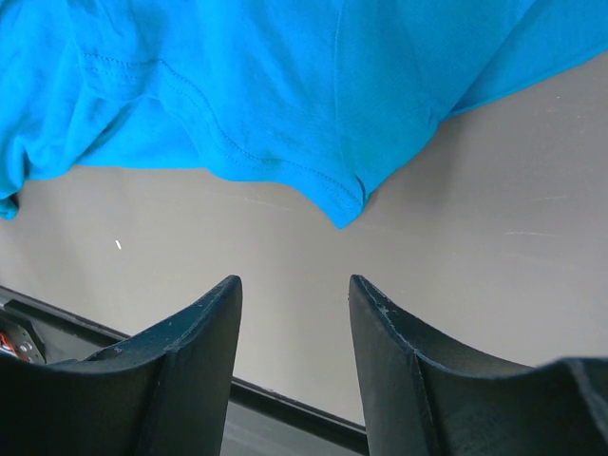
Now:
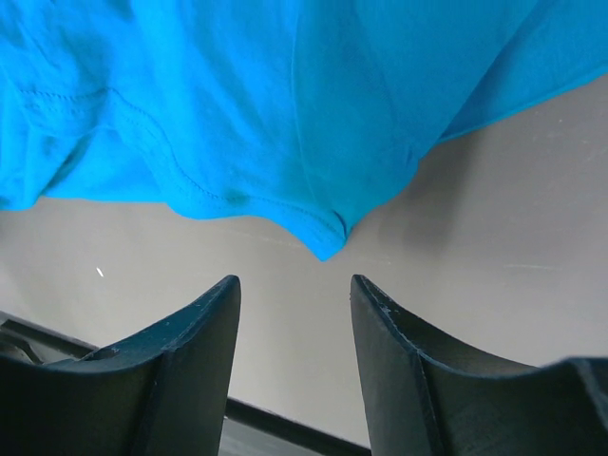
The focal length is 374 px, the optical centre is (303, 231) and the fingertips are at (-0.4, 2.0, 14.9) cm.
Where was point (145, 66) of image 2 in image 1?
[197, 38]
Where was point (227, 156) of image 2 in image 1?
[268, 117]
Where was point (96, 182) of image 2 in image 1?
[133, 149]
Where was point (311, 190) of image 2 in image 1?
[341, 151]
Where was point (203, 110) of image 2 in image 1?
[250, 75]
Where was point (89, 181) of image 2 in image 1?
[127, 149]
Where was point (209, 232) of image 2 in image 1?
[231, 201]
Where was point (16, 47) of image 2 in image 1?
[89, 13]
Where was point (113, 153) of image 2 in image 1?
[153, 121]
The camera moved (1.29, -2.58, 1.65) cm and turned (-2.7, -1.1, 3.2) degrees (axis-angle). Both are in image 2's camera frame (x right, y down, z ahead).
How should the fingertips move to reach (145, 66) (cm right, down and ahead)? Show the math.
Match in image 1: (197, 38)
Lens distortion: small
Without the rotation = (197, 38) rotated by (2.7, 1.1, -3.2) degrees = (191, 23)
Shift in x = 191 − 145 = 46 px
Pixels from centre = 191 − 303 = -112 px
Depth = (focal length × move right − pixels from centre × move ahead) ÷ shift = (374 × 1.29 − (-112) × 1.65) ÷ 46 = (482.46 − (-184.8)) ÷ 46 = 667.26 ÷ 46 = 14.5 cm
Right of the camera = (x − centre x) × depth ÷ focal length = (145 − 303) × 14.5 ÷ 374 = -6.1 cm
Down from the camera = (y − centre y) × depth ÷ focal length = (66 − 231) × 14.5 ÷ 374 = -6.4 cm
From the fingertips = (right, down, depth) − fingertips = (-6.1, -6.4, 14.5) − (-0.4, 2.0, 14.9) = (-5.7, -8.4, -0.4) cm
Between the fingers? no
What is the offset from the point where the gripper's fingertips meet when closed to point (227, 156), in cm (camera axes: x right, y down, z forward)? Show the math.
Match in image 1: (268, 117)
Lens distortion: small
Without the rotation = (268, 117) rotated by (2.7, 1.1, -3.2) degrees = (268, 100)
Shift in y = 100 − 156 = -56 px
Pixels from centre = 100 − 231 = -131 px
Depth = (focal length × move down − pixels from centre × move ahead) ÷ shift = (374 × (-2.58) − (-131) × 1.65) ÷ (-56) = (-964.92 − (-216.15)) ÷ (-56) = -748.77 ÷ (-56) = 13.4 cm
Right of the camera = (x − centre x) × depth ÷ focal length = (227 − 303) × 13.4 ÷ 374 = -2.7 cm
Down from the camera = (y − centre y) × depth ÷ focal length = (156 − 231) × 13.4 ÷ 374 = -2.7 cm
From the fingertips = (right, down, depth) − fingertips = (-2.7, -2.7, 13.4) − (-0.4, 2.0, 14.9) = (-2.3, -4.7, -1.5) cm
Between the fingers? no
